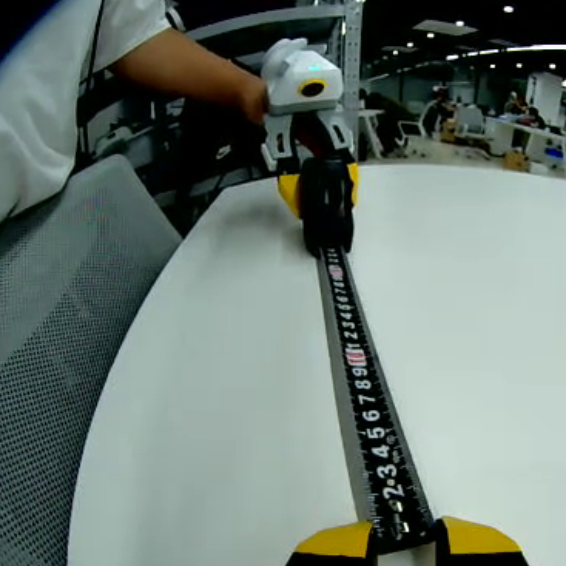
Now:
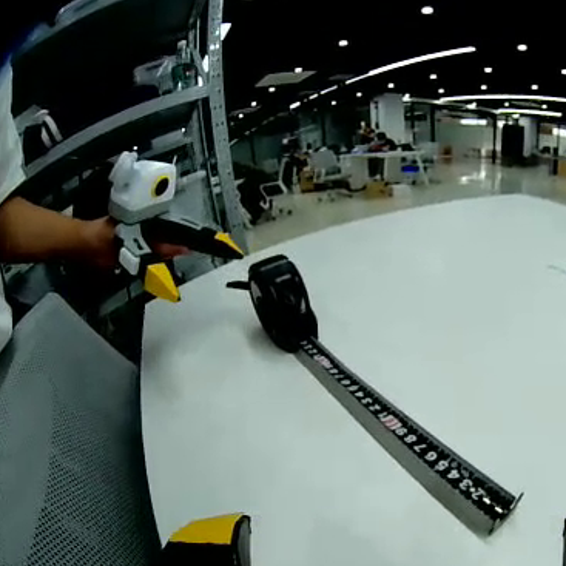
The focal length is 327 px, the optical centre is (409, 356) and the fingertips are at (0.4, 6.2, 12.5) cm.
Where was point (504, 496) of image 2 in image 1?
[422, 513]
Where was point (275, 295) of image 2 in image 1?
[318, 190]
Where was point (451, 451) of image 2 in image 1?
[397, 420]
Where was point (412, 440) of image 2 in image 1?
[364, 387]
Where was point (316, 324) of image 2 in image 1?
[352, 235]
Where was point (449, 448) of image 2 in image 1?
[397, 415]
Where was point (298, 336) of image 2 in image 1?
[327, 242]
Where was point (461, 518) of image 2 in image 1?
[357, 510]
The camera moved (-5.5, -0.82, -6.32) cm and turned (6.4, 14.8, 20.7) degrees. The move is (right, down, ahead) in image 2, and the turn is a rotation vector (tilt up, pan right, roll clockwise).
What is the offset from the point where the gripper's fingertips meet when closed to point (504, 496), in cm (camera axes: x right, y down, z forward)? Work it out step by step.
Same point in image 1: (422, 513)
Lens distortion: noticeable, but triangulation still works here
Corrected for the turn = (422, 513) rotated by (-6.4, -14.8, -20.7) degrees = (402, 560)
Parallax in x = 402 - 504 = -102 px
Pixels from centre = 402 - 409 = -7 px
Depth = (focal length · move right - pixels from centre · move ahead) / parallax = (327 · (-5.5) - (-7) · (-6.32)) / (-102) = (-1798.5 - 44.24) / (-102) = -1842.74 / (-102) = 18.1 cm
Right of the camera ≈ 5.8 cm
Down from the camera ≈ 8.4 cm
From the fingertips = (right, down, depth) - fingertips = (5.8, 8.4, 18.1) - (0.4, 6.2, 12.5) = (5.4, 2.2, 5.6) cm
Would closing now pinch that exact spot? no
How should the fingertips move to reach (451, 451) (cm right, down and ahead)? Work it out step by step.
Same point in image 1: (397, 420)
Lens distortion: small
Corrected for the turn = (397, 420) rotated by (-6.4, -14.8, -20.7) degrees = (342, 477)
Parallax in x = 342 - 451 = -109 px
Pixels from centre = 342 - 409 = -67 px
Depth = (focal length · move right - pixels from centre · move ahead) / parallax = (327 · (-5.5) - (-67) · (-6.32)) / (-109) = (-1798.5 - 423.44) / (-109) = -2221.94 / (-109) = 20.4 cm
Right of the camera ≈ 2.7 cm
Down from the camera ≈ 6.1 cm
From the fingertips = (right, down, depth) - fingertips = (2.7, 6.1, 20.4) - (0.4, 6.2, 12.5) = (2.3, -0.1, 7.9) cm
Would closing now pinch that exact spot? no
